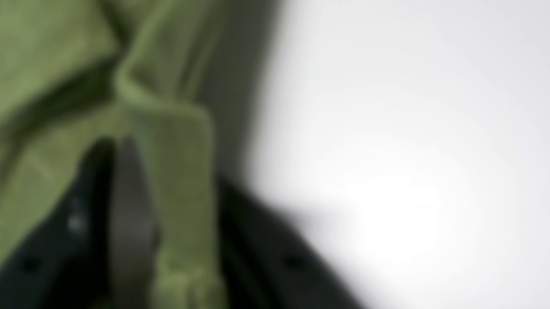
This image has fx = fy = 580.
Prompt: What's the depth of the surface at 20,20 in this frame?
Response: Somewhere near 12.2 cm.

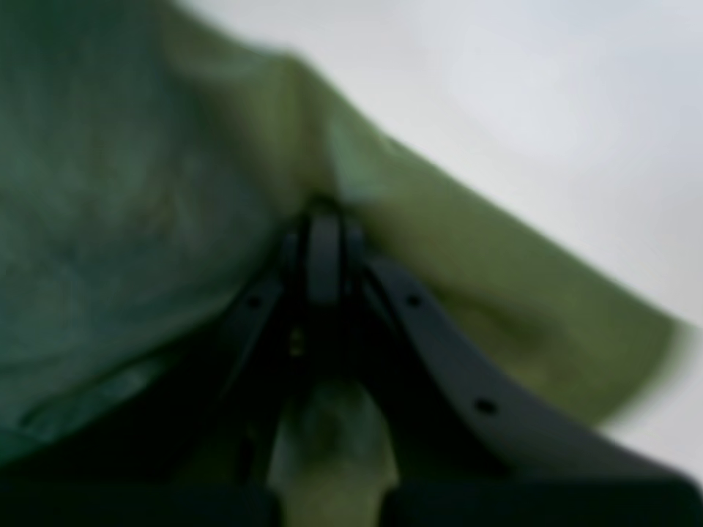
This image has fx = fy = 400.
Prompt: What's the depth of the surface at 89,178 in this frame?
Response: Somewhere near 11.4 cm.

